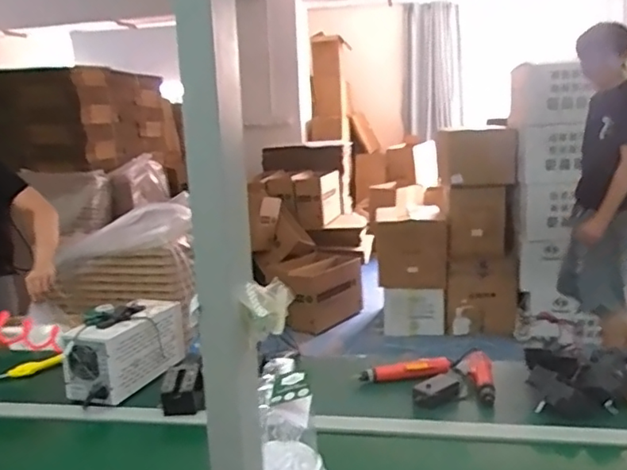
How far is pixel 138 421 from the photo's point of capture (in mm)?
1135

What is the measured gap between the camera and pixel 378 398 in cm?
123.6

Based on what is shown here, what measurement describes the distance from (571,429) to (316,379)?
504 mm

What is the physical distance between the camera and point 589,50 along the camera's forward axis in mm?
2393

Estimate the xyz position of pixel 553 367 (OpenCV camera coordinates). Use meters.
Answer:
(0.475, 0.263, 1.116)

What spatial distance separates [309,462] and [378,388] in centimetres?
39.7

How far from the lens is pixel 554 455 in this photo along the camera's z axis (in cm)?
106.1

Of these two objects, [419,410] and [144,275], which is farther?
[144,275]

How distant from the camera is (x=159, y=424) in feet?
3.64

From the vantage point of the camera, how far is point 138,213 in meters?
1.89

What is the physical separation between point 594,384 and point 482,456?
25.1 cm

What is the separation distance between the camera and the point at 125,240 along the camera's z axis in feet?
6.24

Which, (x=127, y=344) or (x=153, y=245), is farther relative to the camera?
(x=153, y=245)

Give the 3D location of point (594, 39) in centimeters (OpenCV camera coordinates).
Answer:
(118.0, -82.1, 236.4)

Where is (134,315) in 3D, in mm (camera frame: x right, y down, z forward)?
(-410, 185, 1292)

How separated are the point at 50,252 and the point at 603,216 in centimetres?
217.5

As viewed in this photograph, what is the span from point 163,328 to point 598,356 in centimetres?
95.4

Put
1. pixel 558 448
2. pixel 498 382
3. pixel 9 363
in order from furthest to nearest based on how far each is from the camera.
pixel 9 363, pixel 498 382, pixel 558 448

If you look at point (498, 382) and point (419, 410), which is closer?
point (419, 410)

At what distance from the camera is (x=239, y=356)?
0.68 meters

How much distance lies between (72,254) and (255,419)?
1444mm

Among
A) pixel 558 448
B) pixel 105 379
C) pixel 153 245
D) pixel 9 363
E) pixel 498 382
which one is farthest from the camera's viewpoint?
pixel 153 245

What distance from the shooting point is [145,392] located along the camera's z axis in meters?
1.27
